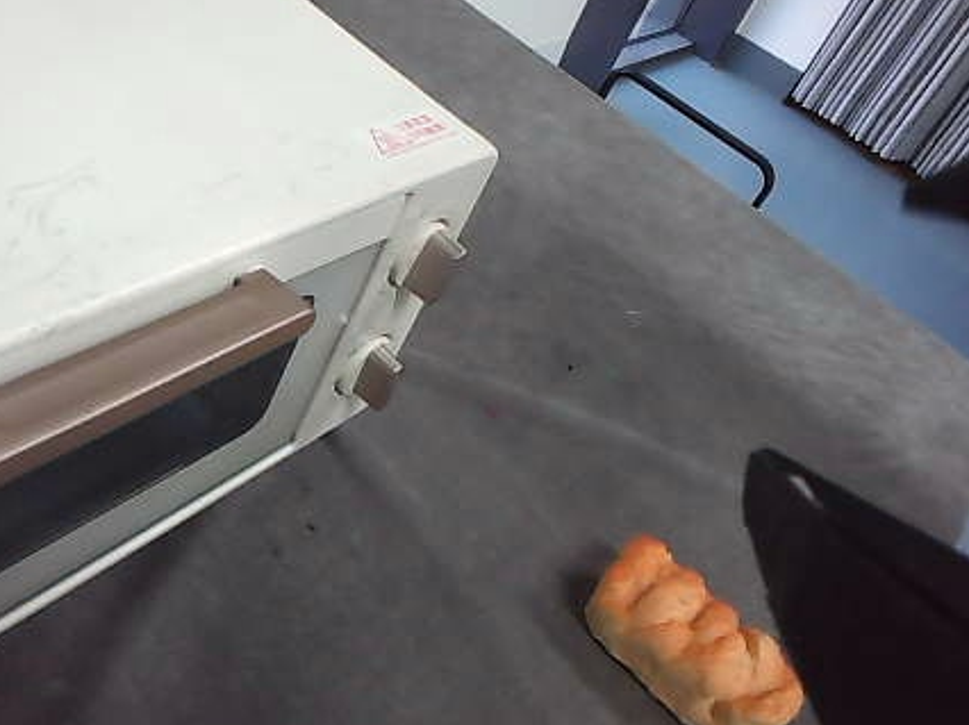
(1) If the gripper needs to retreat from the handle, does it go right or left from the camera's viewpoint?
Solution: right
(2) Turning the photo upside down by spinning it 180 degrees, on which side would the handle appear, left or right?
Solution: right
